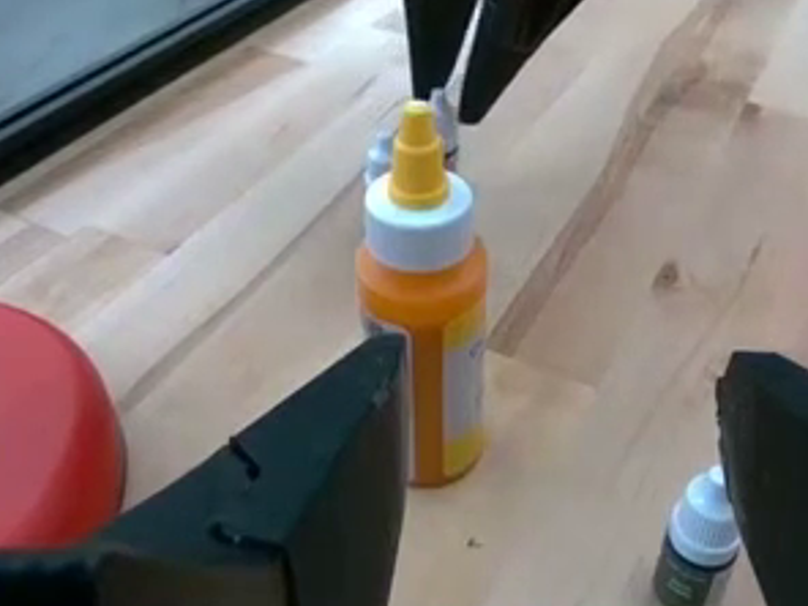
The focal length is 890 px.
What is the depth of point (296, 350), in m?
0.33
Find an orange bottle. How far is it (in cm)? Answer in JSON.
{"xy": [421, 255], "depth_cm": 22.1}
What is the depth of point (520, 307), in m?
0.35
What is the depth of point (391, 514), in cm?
9.4
